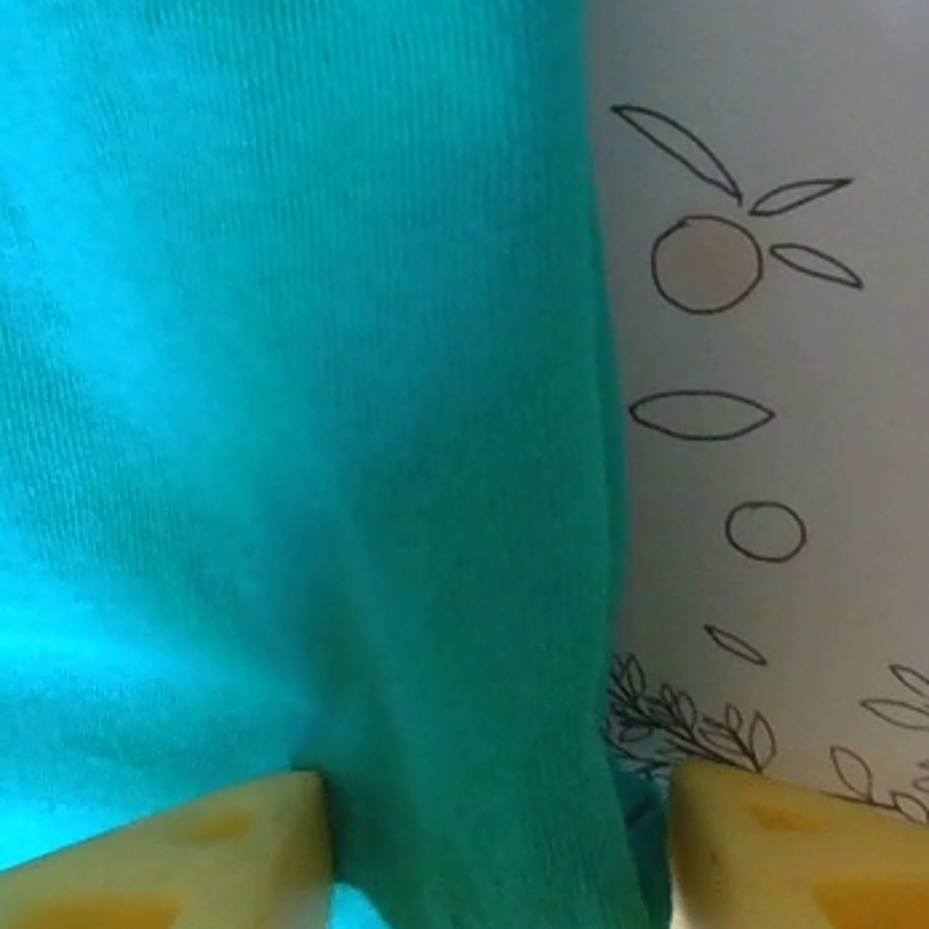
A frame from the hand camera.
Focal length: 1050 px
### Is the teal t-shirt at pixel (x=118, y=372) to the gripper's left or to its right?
left

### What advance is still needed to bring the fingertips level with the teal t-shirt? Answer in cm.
2.6 cm

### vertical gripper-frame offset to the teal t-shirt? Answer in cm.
up by 3.2 cm

